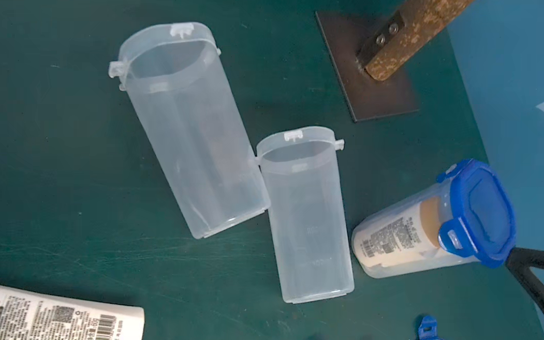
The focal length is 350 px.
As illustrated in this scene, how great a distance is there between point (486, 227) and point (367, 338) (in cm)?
16.8

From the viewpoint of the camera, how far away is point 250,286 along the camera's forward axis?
0.315m

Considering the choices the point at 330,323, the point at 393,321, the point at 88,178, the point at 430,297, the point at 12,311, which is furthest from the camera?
the point at 430,297

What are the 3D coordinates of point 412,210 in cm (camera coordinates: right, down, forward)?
(13.3, 3.7, 31.6)

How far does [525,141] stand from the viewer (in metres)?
0.561

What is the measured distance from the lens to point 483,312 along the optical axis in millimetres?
460

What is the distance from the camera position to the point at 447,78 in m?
0.593

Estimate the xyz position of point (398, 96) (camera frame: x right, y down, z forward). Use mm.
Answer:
(181, -93, 508)

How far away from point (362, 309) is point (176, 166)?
0.803 feet

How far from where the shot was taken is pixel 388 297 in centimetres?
38.7

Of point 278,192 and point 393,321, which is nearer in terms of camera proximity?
point 278,192

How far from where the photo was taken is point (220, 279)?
0.305 metres

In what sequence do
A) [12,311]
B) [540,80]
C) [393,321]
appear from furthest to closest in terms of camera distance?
1. [540,80]
2. [393,321]
3. [12,311]

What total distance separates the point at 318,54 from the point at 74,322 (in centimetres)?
37.3

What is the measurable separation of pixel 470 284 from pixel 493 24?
405 millimetres

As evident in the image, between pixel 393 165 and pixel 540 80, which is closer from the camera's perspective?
pixel 393 165

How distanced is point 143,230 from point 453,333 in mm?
403

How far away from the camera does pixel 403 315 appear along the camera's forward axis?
38.9 centimetres

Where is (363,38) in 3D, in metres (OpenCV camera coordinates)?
(0.128, -0.162, 0.507)

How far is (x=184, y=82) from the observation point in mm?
276

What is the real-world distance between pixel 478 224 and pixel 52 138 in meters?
0.344

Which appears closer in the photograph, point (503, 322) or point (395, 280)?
point (395, 280)

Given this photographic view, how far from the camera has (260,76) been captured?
1.322ft
